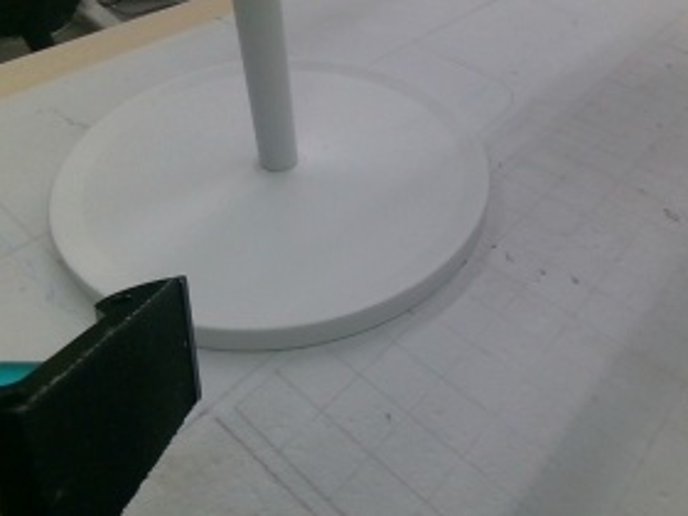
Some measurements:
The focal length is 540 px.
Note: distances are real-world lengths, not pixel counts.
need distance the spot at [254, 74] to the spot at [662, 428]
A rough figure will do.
~21 centimetres
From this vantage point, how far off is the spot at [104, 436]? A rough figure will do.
~7 centimetres
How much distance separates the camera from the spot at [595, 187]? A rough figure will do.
~27 centimetres
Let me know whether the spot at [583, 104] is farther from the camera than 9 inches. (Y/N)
Y
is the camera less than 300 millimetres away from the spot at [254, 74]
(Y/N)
Y
